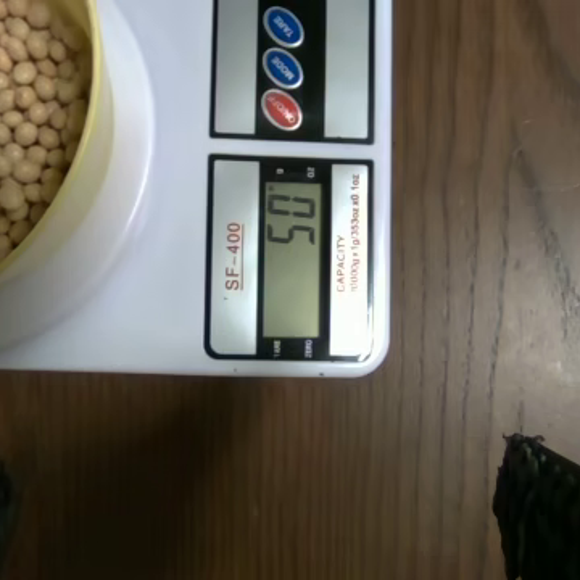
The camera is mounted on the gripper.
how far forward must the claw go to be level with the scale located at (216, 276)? I'd say 8.8 centimeters.
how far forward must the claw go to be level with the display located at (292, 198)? I'd say 10.1 centimeters.
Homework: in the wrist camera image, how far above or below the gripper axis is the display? The display is 2.2 centimeters up.
